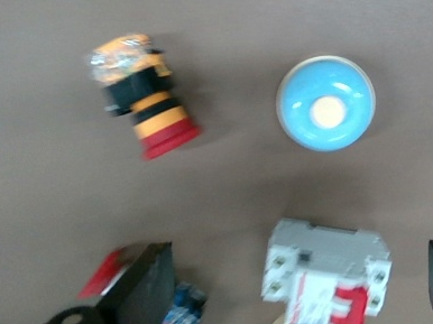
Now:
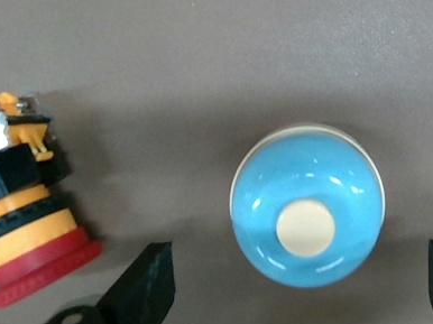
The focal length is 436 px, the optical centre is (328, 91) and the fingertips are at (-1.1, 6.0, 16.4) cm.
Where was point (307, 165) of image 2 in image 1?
[327, 78]
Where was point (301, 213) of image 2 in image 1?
[324, 104]
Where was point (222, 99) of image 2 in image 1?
[271, 39]
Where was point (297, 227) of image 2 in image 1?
[322, 112]
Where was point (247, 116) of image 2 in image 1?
[286, 50]
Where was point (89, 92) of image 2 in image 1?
[187, 34]
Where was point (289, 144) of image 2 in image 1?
[315, 66]
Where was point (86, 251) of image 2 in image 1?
[192, 131]
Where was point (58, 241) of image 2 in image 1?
[176, 125]
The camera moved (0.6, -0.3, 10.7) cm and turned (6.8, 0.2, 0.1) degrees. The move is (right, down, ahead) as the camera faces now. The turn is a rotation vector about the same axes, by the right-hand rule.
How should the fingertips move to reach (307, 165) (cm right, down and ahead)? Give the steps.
Match in image 1: (327, 78)
Lens distortion: small
With the camera's turn undone = (327, 78) rotated by (-6.8, -0.2, -0.1) degrees = (325, 130)
Disparity in y = 130 − 165 = -35 px
Pixels from centre = 130 − 91 = 39 px
Depth = (focal length × move down − pixels from centre × move ahead) / disparity = (436 × (-0.3) − 39 × 10.7) / (-35) = (-130.8 − 417.3) / (-35) = -548.1 / (-35) = 15.7 cm
Right of the camera = (x − centre x) × depth / focal length = (307 − 328) × 15.7 / 436 = -0.8 cm
Down from the camera = (y − centre y) × depth / focal length = (165 − 91) × 15.7 / 436 = 2.7 cm
Offset = (right, down, depth) − fingertips = (-0.8, 2.7, 15.7) − (-1.1, 6.0, 16.4) = (0.3, -3.3, -0.7) cm
If I closed now, would that point be between the fingertips? no
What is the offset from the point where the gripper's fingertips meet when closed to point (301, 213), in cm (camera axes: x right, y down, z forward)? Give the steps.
Match in image 1: (324, 104)
Lens distortion: small
With the camera's turn undone = (324, 104) rotated by (-6.8, -0.2, -0.1) degrees = (322, 156)
Disparity in y = 156 − 213 = -57 px
Pixels from centre = 156 − 91 = 65 px
Depth = (focal length × move down − pixels from centre × move ahead) / disparity = (436 × (-0.3) − 65 × 10.7) / (-57) = (-130.8 − 695.5) / (-57) = -826.3 / (-57) = 14.5 cm
Right of the camera = (x − centre x) × depth / focal length = (301 − 328) × 14.5 / 436 = -0.9 cm
Down from the camera = (y − centre y) × depth / focal length = (213 − 91) × 14.5 / 436 = 4.1 cm
Offset = (right, down, depth) − fingertips = (-0.9, 4.1, 14.5) − (-1.1, 6.0, 16.4) = (0.2, -1.9, -1.9) cm
If I closed now, would that point be between the fingertips? no
